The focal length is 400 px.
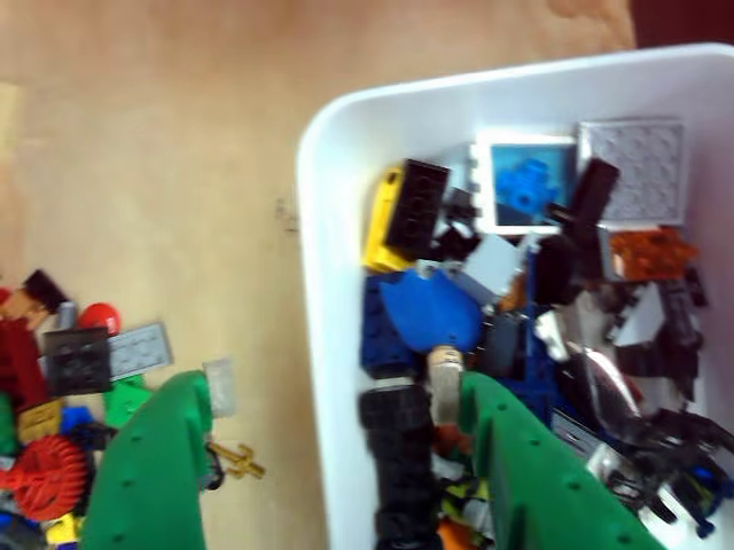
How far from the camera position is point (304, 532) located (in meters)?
0.245

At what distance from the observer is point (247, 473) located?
9.85 inches

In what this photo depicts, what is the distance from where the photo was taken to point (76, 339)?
25.1 cm

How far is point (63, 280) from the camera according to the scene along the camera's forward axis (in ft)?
0.880

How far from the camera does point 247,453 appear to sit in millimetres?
250

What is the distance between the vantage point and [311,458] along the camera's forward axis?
0.247 metres

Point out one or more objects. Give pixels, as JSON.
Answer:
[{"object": "white bin", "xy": [333, 344]}]

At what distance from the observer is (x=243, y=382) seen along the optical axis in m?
0.252

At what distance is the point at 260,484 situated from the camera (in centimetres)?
24.9
